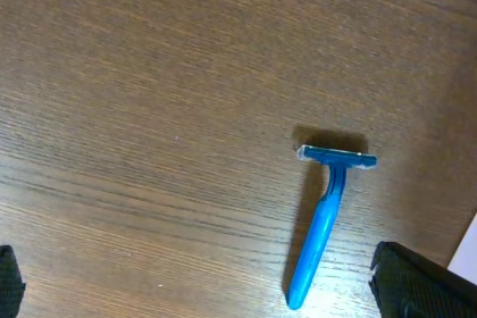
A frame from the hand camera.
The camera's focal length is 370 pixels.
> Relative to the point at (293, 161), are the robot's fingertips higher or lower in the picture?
Lower
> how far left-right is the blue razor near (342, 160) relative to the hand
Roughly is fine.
3 inches right
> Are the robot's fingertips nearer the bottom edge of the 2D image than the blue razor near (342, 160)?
Yes
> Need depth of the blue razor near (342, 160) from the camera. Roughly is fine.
Approximately 8 inches
